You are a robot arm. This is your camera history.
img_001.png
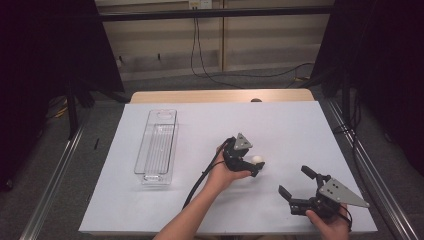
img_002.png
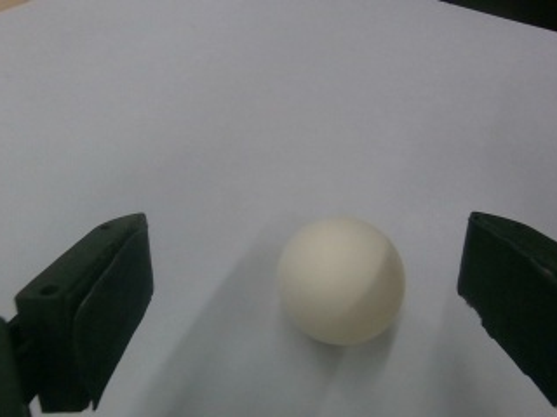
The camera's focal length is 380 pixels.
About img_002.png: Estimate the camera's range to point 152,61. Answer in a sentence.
Point 152,61 has a depth from the camera of 229mm.
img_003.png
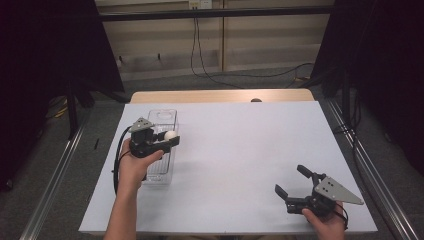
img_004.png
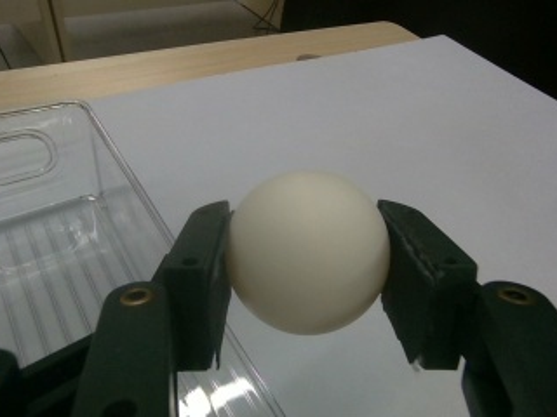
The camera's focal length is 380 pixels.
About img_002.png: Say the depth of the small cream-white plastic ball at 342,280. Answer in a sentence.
The depth at the small cream-white plastic ball at 342,280 is 106mm.
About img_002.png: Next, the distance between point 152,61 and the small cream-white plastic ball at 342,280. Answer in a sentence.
The vector from point 152,61 to the small cream-white plastic ball at 342,280 has a length of 190mm.
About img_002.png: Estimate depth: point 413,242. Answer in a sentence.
The camera sees point 413,242 at a depth of 160mm.
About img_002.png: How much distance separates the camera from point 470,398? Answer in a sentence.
The picture puts point 470,398 at a depth of 123mm.
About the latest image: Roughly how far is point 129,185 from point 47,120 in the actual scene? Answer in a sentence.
The vector from point 129,185 to point 47,120 has a length of 69mm.
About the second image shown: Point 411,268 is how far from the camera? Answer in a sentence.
The depth at point 411,268 is 151mm.
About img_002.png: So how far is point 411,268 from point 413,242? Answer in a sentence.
Point 411,268 and point 413,242 sit about 13mm from each other.
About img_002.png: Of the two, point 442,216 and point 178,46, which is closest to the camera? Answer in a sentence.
Out of point 442,216 and point 178,46, closest to the camera is point 442,216.
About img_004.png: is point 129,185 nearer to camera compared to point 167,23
yes
